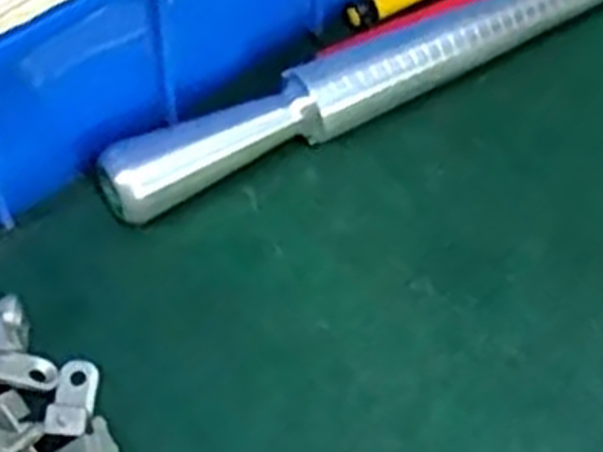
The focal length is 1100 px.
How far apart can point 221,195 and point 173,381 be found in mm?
57

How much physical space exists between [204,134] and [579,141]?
11.6cm

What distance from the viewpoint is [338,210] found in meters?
0.319

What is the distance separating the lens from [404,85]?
32.6 cm

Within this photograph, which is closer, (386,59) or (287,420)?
(287,420)

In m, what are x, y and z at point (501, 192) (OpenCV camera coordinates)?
(0.060, -0.010, 0.326)

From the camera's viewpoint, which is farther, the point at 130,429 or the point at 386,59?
the point at 386,59

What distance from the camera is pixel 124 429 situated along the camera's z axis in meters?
0.284

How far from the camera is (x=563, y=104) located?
34.5 cm

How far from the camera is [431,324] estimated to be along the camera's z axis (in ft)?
0.994

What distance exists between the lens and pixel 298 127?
1.038ft

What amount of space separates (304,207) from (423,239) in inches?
1.40

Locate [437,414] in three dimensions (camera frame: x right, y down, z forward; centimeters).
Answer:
(3.6, 5.0, 29.2)

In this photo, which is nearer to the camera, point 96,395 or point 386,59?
point 96,395

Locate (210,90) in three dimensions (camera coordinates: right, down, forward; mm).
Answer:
(-27, -40, 328)

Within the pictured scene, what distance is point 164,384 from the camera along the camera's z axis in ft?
0.955

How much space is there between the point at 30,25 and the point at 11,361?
0.091m

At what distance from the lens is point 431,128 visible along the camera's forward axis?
33.7 cm

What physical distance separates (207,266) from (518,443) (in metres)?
0.098

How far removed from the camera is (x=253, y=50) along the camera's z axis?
0.328 metres

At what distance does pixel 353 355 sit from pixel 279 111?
72mm
